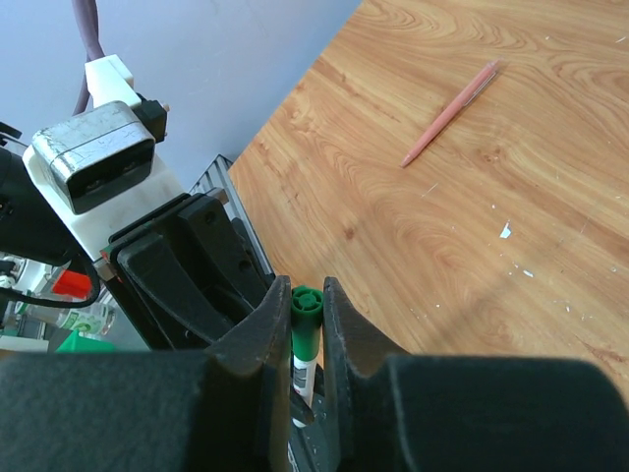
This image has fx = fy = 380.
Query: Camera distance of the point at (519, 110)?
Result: Close to 362 mm.
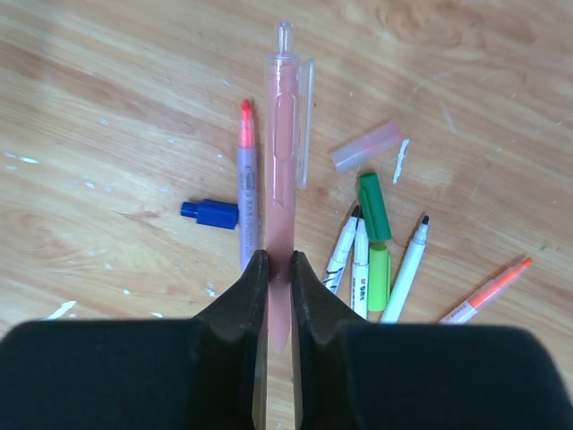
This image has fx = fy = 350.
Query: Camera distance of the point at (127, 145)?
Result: Close to 202 mm.
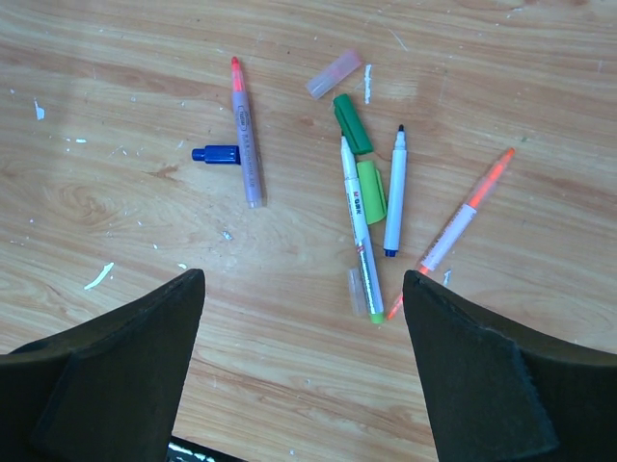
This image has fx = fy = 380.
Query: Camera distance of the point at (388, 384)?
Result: Close to 267 mm.
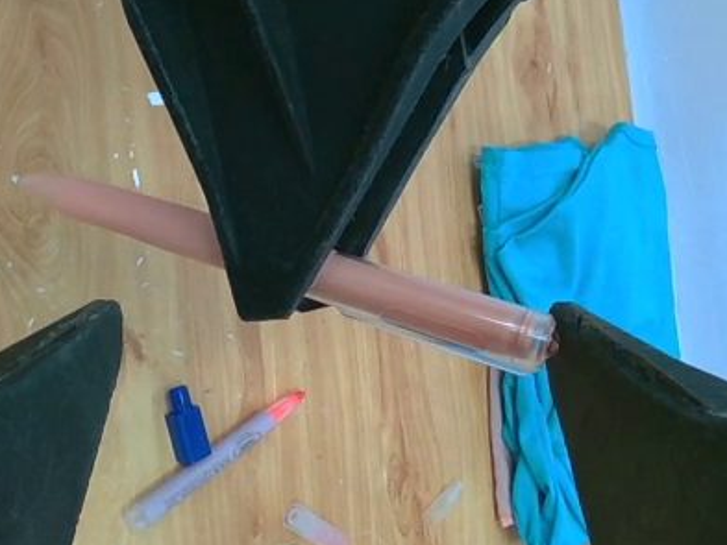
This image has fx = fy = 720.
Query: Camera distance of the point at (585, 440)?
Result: Close to 129 mm.
